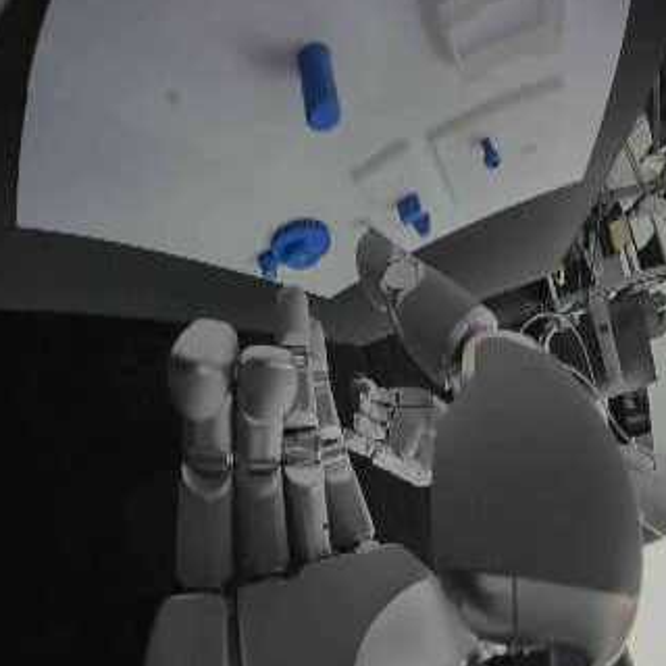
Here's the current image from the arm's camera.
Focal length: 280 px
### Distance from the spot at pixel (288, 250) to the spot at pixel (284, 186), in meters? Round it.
approx 0.07 meters

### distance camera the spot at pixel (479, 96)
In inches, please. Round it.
Around 6 inches.

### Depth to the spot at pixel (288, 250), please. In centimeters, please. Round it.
Its depth is about 28 centimeters.

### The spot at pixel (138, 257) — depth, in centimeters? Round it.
Somewhere near 23 centimeters.

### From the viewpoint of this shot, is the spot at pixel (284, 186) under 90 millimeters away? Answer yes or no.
No.

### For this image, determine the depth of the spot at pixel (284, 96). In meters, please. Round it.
The depth is 0.15 meters.

